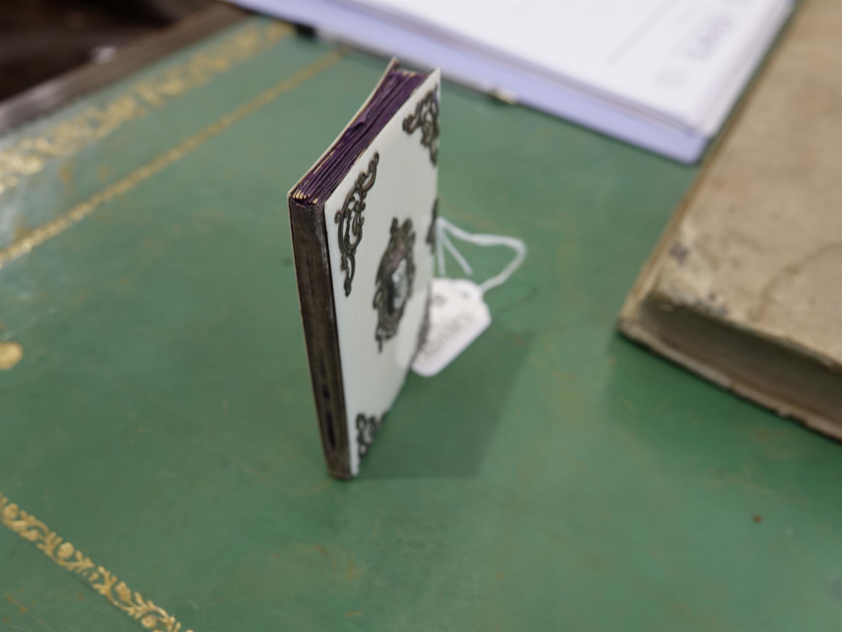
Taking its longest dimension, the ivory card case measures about 10.5 cm.
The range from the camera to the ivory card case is 21.7 cm.
